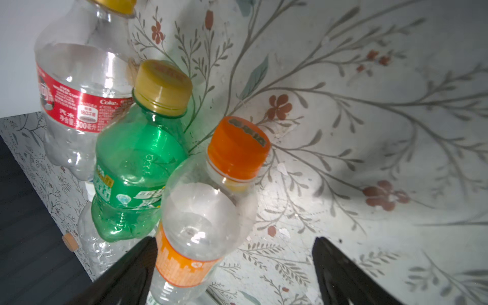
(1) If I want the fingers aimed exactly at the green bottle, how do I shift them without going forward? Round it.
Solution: Left 6 centimeters, up 4 centimeters.
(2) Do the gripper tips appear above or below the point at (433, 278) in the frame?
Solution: Above.
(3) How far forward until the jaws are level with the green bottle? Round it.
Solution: Around 4 centimeters.
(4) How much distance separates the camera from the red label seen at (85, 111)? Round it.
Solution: Around 12 centimeters.
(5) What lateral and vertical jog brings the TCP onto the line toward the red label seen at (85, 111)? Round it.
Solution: Left 10 centimeters, up 6 centimeters.
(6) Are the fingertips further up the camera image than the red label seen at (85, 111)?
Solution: No.
